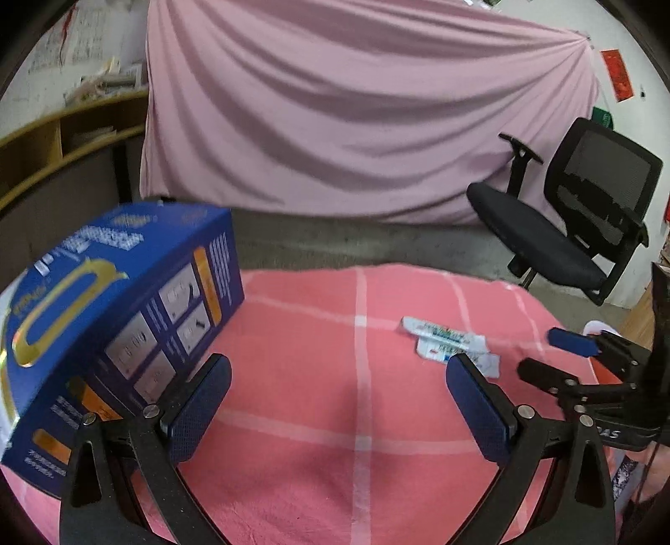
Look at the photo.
<question>Depth reading at the pink drape at (x=356, y=118)? Report lengths in centimetres. Leave out the unit.</question>
<answer>72.0</answer>
<question>What's the spatial distance between pixel (x=393, y=203) and the pink drape at (x=356, y=118)? Report lengths in centimetres. Leave out the unit.</question>
<answer>33.6</answer>
<question>Please report the distance between the lens and the pink checked cloth at (x=360, y=419). Report lengths in centimetres. Leave out the unit.</question>
<answer>13.0</answer>
<question>In three-dimensional space, how far apart are the pink checked cloth at (x=360, y=419) and the large blue box at (x=117, y=302)? Report lengths in centimetres. Leave out the unit.</question>
<answer>13.3</answer>
<question>So how far away from us is the large blue box at (x=117, y=302) in this picture? Report lengths in centimetres. Leave out the unit.</question>
<answer>7.0</answer>
<question>From this vantage point, how far off is pixel (x=393, y=203)? Report lengths in centimetres. Leave out the unit.</question>
<answer>88.9</answer>
<question>What distance is pixel (x=420, y=133) from the camera at? Report lengths in centimetres. Leave out the unit.</question>
<answer>74.3</answer>
<question>Estimate the camera's range to pixel (x=488, y=147). Report lengths in centimetres. Leave out the unit.</question>
<answer>74.2</answer>
